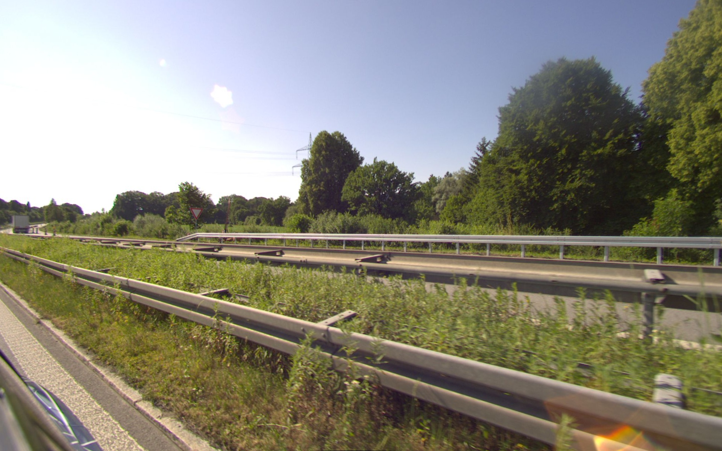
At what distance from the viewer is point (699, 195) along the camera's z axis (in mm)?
29758

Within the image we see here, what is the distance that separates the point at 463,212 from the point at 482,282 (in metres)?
54.7

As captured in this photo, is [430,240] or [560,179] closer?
[430,240]

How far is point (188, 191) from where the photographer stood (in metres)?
43.1

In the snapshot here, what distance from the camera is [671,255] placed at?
44.1 feet

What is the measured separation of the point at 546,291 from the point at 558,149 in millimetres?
44234

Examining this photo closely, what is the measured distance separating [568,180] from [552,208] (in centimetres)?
302

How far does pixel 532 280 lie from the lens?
2.99m

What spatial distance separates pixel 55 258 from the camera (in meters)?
9.30

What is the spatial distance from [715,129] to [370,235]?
2645 centimetres

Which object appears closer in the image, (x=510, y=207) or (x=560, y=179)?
(x=560, y=179)

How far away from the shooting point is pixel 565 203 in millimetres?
34915

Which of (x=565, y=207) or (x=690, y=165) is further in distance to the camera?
(x=565, y=207)

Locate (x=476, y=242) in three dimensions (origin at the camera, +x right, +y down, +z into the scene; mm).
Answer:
(4879, 705, 15164)

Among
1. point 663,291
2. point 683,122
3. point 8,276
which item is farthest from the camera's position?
point 683,122

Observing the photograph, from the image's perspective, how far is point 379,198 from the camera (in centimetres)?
7907

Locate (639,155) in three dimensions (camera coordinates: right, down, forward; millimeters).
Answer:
(24798, -5870, 32723)

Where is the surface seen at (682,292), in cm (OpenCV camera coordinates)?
(212, 43, 243)

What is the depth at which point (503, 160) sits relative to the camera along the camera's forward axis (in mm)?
41330

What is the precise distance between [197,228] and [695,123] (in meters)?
47.2

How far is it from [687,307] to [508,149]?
38865mm

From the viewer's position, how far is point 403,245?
692 inches

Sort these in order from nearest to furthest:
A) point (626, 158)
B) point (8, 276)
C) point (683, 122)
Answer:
point (8, 276)
point (683, 122)
point (626, 158)
